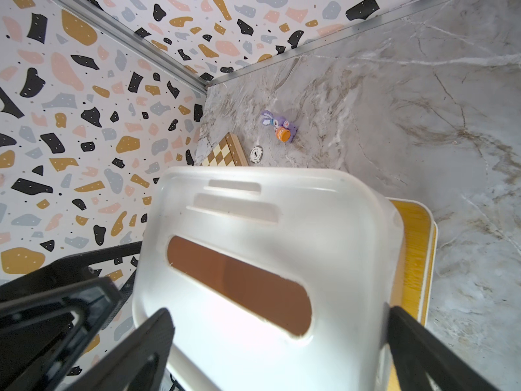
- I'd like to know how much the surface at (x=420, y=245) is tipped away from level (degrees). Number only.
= 2
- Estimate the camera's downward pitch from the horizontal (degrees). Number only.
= 47
